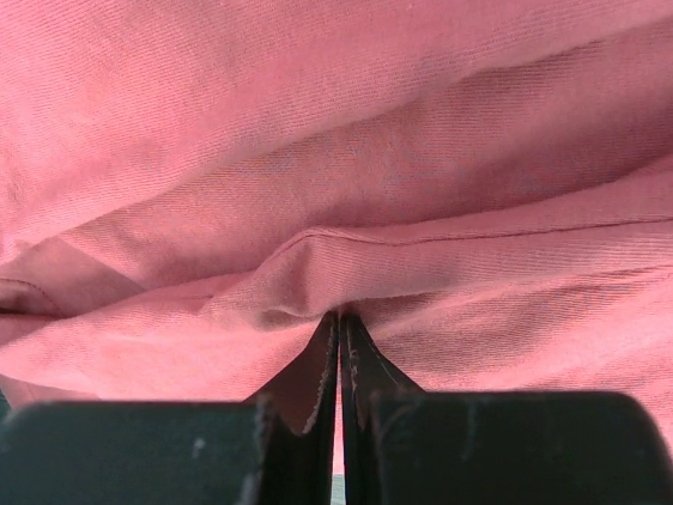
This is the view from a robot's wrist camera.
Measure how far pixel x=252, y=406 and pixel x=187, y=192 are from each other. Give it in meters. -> 0.112
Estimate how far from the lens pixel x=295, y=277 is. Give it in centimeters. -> 13.3
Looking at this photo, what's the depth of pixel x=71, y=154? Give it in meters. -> 0.135
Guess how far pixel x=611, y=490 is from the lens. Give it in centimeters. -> 2.9
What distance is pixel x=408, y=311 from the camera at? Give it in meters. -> 0.133
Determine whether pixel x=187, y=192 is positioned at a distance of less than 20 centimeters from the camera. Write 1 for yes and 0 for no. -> 1
